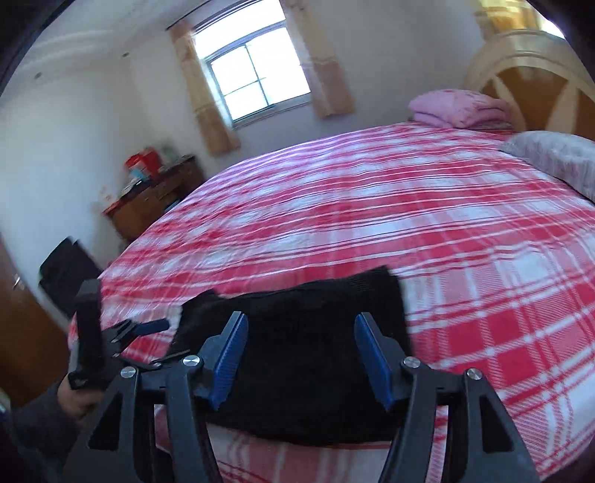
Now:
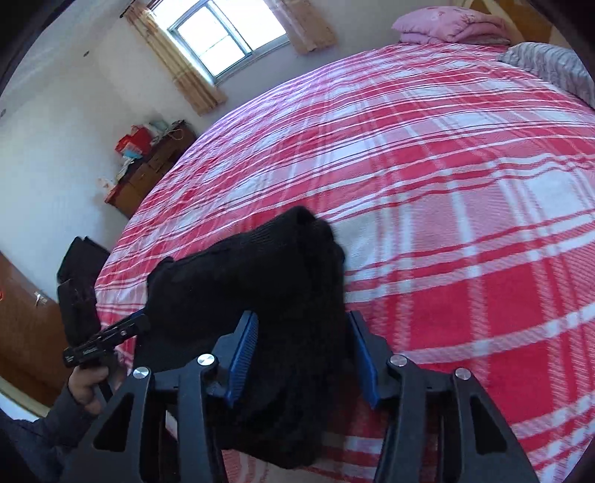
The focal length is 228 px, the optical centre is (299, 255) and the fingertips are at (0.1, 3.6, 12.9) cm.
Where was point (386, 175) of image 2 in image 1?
[417, 254]
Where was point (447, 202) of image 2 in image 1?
[462, 274]
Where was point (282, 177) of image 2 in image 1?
[324, 240]
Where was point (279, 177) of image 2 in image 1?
[321, 240]
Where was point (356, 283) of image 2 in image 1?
[409, 322]
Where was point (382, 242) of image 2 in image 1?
[421, 298]
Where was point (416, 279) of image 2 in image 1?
[446, 319]
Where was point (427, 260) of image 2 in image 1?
[453, 308]
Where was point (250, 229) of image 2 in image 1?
[304, 280]
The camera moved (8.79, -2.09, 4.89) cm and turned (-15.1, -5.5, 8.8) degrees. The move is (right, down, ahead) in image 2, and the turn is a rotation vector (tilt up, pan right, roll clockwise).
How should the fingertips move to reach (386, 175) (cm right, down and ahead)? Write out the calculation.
Same point in image 1: (417, 254)
Lens distortion: too large to triangulate
Depth ≈ 17.9 cm
Right of the camera ≈ 7.5 cm
Down from the camera ≈ -6.9 cm
Offset = (right, down, depth) - fingertips = (7.5, -6.9, 17.9) - (0.1, 3.6, 12.9) = (7.4, -10.5, 5.0) cm
Is that point where the fingertips would close? no
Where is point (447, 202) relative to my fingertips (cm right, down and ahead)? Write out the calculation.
Same point in image 1: (462, 274)
Lens distortion: too large to triangulate
Depth ≈ 12.4 cm
Right of the camera ≈ 9.7 cm
Down from the camera ≈ -3.5 cm
Offset = (right, down, depth) - fingertips = (9.7, -3.5, 12.4) - (0.1, 3.6, 12.9) = (9.6, -7.1, -0.5) cm
Is that point where the fingertips would close? no
